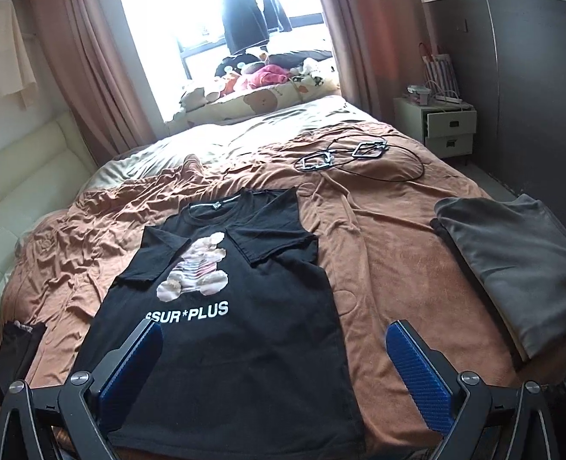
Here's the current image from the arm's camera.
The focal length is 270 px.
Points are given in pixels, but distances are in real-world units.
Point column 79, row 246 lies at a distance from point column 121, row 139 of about 1.11 m.
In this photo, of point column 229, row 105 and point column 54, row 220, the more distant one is point column 229, row 105.
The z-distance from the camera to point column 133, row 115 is 1.59 m.
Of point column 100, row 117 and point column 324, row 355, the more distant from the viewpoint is point column 100, row 117.
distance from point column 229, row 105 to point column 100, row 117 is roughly 0.94 m
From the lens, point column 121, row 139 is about 1.65 m away.
